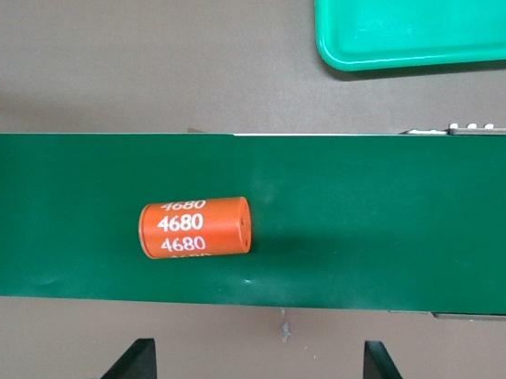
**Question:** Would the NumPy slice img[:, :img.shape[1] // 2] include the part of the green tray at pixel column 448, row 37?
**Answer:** No.

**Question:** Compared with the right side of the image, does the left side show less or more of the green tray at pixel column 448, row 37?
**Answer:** Less.

